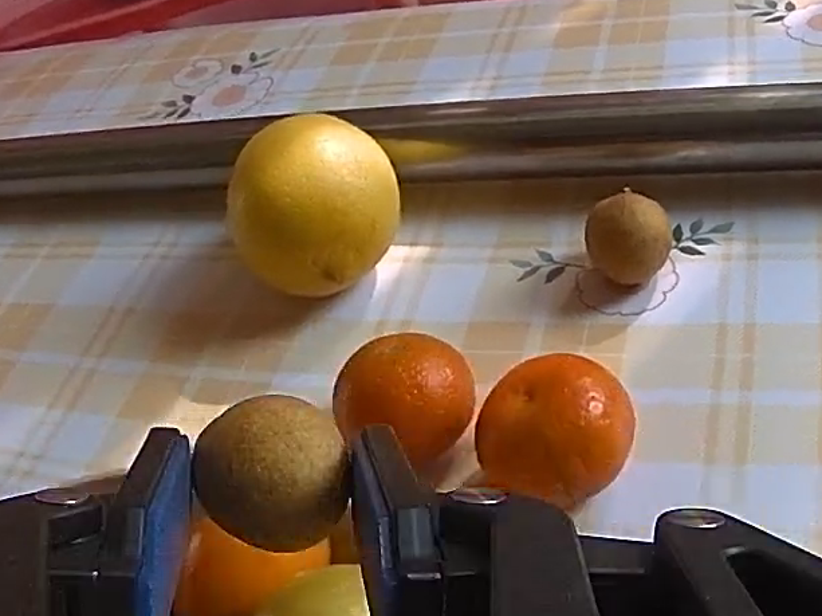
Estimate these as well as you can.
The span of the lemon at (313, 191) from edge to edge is 2.1 in.
